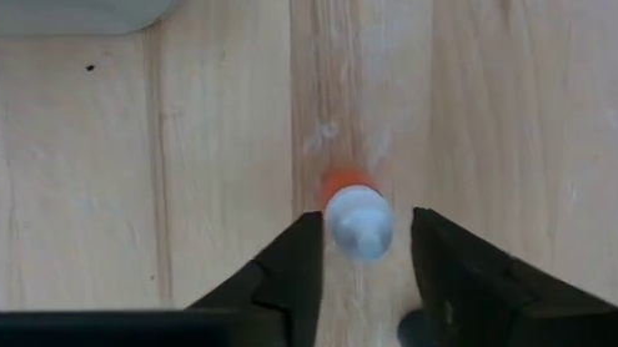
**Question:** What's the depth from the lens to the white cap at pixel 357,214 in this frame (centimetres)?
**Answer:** 10.1 centimeters

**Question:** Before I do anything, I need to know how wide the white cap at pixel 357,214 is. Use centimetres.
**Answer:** 2.0 centimeters

